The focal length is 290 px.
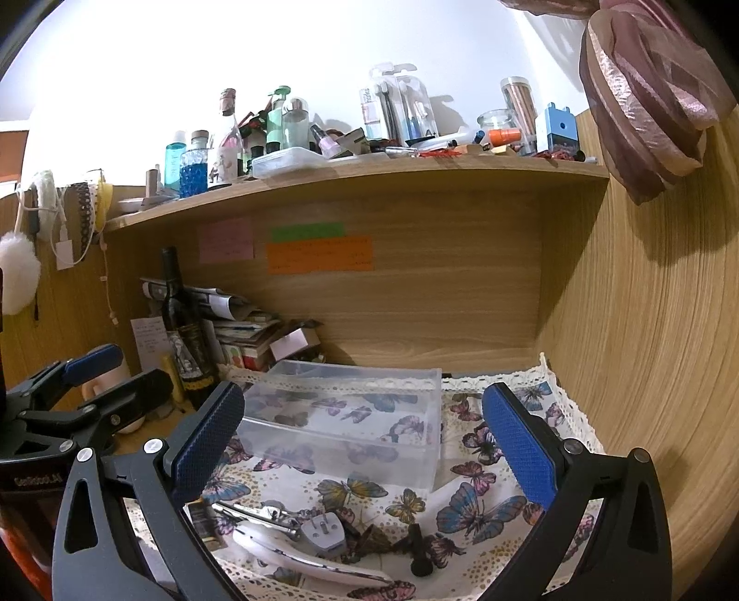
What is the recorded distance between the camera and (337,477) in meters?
0.300

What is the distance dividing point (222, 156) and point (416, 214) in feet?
1.070

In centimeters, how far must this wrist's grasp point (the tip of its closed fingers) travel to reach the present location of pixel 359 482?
23.3

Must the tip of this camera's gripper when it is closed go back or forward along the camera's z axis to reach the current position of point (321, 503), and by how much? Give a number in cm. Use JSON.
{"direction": "forward", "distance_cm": 13.0}

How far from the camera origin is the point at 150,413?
1.342 ft

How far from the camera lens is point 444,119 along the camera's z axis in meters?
0.428

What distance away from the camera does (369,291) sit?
1.721ft

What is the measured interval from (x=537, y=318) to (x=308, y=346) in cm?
43.9

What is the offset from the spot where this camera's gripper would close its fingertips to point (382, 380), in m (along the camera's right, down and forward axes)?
(0.035, 0.095, 0.366)

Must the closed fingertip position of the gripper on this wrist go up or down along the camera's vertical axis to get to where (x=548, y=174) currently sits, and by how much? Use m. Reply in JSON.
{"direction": "up", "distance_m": 0.184}

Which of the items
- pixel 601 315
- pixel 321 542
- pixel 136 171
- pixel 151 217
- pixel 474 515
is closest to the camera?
pixel 321 542

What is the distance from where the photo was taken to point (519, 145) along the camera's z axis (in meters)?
0.258

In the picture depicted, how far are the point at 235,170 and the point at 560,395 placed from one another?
0.569 metres

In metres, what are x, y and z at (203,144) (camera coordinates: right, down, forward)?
(-0.240, -0.247, 0.333)

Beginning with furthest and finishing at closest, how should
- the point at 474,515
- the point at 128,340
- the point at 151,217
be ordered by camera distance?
the point at 128,340, the point at 151,217, the point at 474,515

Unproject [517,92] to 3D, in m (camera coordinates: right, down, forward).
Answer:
(0.255, -0.350, 0.316)

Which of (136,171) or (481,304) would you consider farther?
(136,171)

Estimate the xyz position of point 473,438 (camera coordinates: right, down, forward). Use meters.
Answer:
(0.151, 0.179, 0.339)

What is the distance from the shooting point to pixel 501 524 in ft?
0.657

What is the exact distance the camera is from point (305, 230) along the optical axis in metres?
0.511

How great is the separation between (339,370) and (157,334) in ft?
1.211

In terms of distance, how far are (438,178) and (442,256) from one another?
0.196 metres

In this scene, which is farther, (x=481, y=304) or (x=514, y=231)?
(x=481, y=304)

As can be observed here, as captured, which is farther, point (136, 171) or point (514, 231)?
point (136, 171)

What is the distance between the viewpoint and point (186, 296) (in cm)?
41.1

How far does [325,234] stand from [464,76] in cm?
42.4

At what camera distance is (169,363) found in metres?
0.443
